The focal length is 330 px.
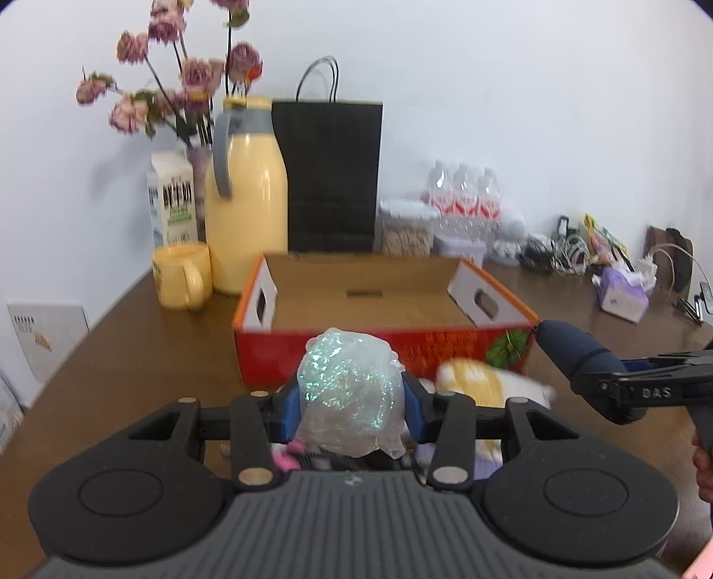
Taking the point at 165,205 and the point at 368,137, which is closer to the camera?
the point at 165,205

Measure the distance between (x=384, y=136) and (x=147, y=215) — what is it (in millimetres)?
587

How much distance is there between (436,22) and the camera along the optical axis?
1.827 ft

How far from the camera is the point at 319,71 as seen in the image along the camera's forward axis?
0.59m

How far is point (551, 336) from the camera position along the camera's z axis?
0.29 meters

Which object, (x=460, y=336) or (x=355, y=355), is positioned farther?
(x=460, y=336)

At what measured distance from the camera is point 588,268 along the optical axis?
75.2 cm

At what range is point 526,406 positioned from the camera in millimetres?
87

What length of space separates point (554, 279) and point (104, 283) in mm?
1167

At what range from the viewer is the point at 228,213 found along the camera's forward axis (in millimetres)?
460

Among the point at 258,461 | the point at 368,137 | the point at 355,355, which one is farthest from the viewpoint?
the point at 368,137

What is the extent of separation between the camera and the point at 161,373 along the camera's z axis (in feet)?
1.05

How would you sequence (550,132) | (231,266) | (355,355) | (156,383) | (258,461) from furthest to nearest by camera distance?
1. (550,132)
2. (231,266)
3. (156,383)
4. (355,355)
5. (258,461)

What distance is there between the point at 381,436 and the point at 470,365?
0.568 feet

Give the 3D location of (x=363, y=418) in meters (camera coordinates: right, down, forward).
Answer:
(0.004, 0.049, 0.129)

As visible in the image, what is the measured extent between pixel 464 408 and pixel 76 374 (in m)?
0.42

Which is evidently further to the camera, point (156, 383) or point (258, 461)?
point (156, 383)

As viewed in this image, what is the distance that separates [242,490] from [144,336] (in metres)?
0.42

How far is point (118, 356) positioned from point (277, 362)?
223mm

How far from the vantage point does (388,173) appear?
0.71 m

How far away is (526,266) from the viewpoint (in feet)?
2.50

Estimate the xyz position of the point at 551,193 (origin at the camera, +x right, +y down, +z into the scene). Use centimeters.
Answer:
(54.3, -28.7, 76.8)

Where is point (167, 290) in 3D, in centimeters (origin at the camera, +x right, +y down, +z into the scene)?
(-28.0, -1.2, 44.4)
